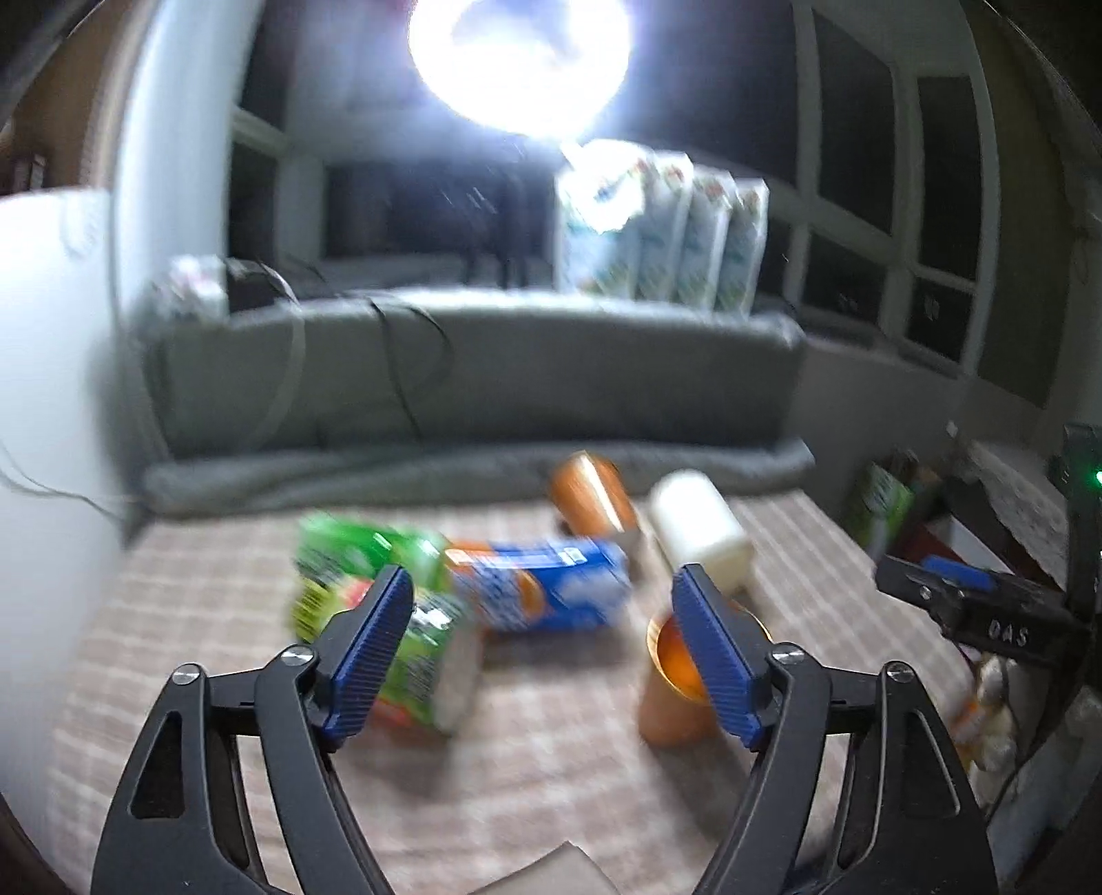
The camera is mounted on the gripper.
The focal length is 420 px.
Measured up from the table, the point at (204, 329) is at 19.2 centimetres.
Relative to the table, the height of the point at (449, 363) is 13.5 centimetres.
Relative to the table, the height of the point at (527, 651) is 0.0 centimetres.
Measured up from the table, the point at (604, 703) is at 0.0 centimetres.
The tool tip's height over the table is 16.5 centimetres.
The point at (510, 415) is 7.7 centimetres above the table.
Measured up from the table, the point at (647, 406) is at 8.7 centimetres.
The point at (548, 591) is 4.8 centimetres above the table.
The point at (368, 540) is 5.9 centimetres above the table.
